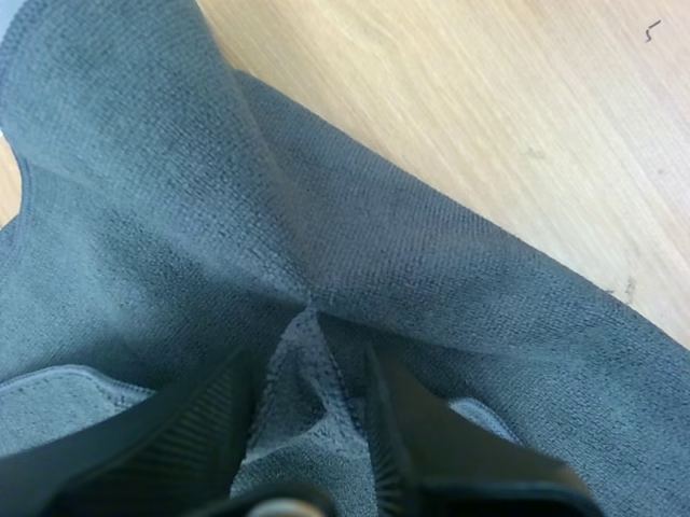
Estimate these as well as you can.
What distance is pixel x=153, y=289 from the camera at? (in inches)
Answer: Roughly 6.1 inches
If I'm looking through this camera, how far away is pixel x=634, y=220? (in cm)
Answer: Roughly 18.1 centimeters
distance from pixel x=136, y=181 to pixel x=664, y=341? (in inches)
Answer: Roughly 7.5 inches
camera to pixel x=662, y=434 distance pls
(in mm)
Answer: Roughly 152 millimeters
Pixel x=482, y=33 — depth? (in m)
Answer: Roughly 0.186 meters
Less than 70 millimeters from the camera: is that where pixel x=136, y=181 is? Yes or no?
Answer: No
